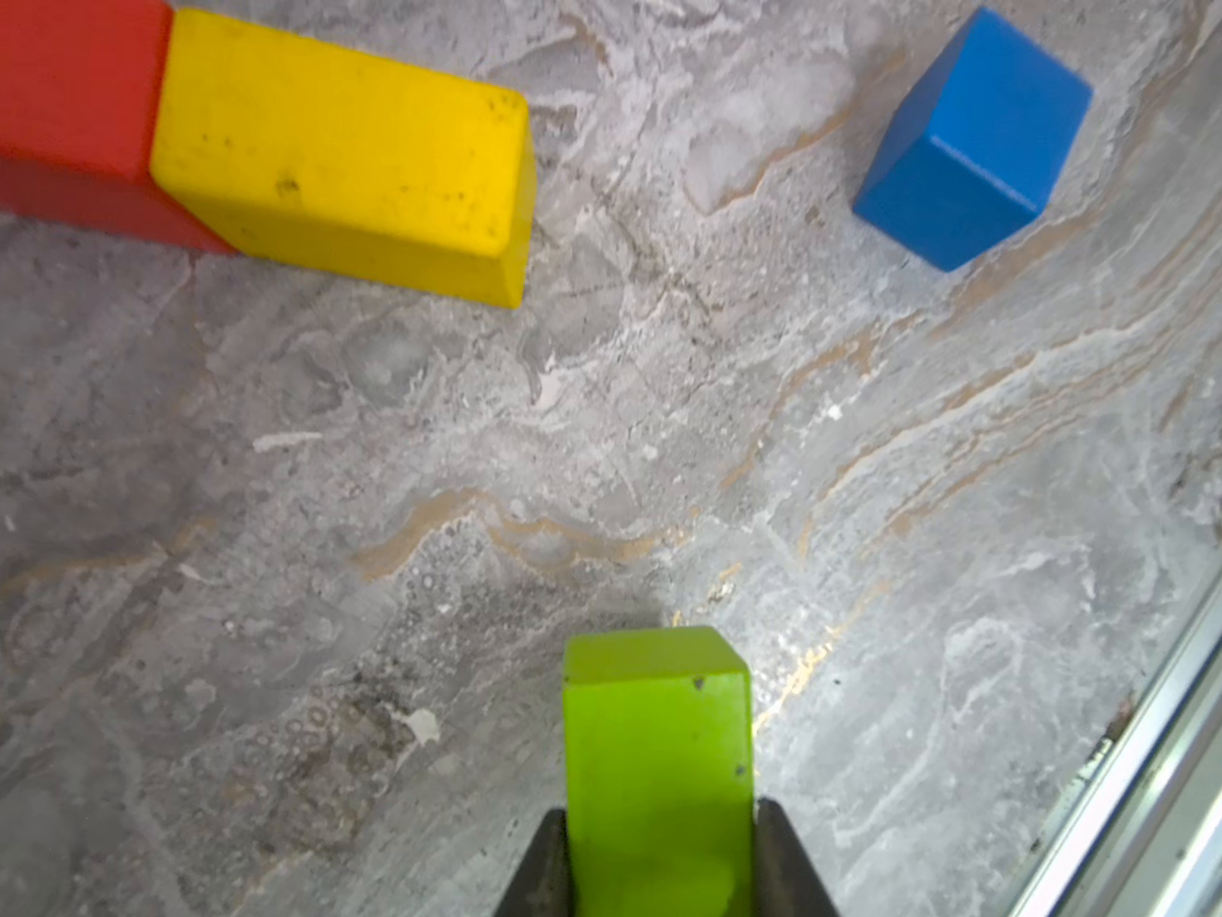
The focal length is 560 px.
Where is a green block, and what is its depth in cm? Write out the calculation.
Position in the image: (656, 688)
Opposite edges: (567, 817), (752, 812)
Size in the image = √((752 - 567)² + (817 - 812)²) = 185 px
Real size ≈ 2.9 cm
Depth = focal length · real size / size in the image = 560 · 2.9 / 185 = 8.8 cm
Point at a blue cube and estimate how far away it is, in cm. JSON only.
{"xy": [978, 140], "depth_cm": 11.1}
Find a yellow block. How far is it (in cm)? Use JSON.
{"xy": [346, 161], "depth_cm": 9.7}
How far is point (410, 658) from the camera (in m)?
0.122
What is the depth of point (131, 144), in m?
0.092
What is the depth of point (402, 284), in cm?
11.9
